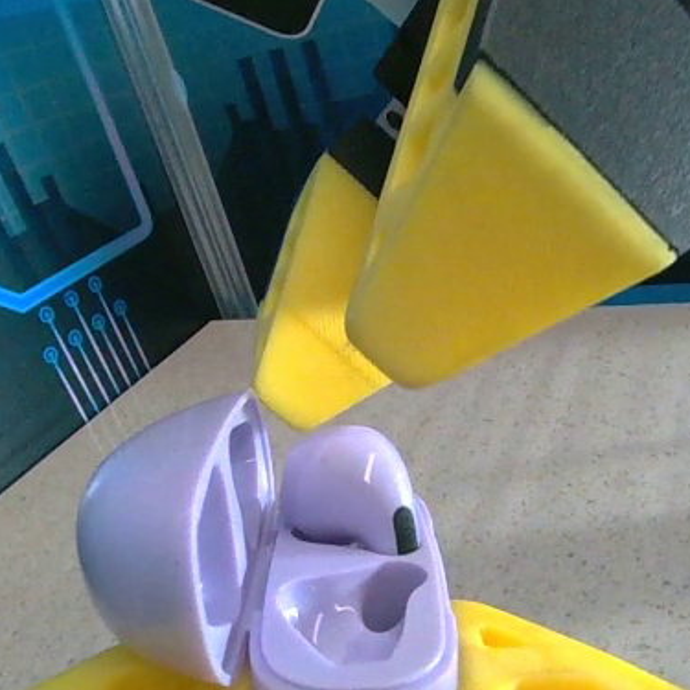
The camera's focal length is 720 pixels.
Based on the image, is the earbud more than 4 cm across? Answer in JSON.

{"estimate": false}

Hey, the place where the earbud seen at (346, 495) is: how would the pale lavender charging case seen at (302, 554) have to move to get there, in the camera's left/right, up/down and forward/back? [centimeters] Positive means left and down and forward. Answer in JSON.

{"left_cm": -0.5, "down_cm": -0.6, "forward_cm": 0.4}

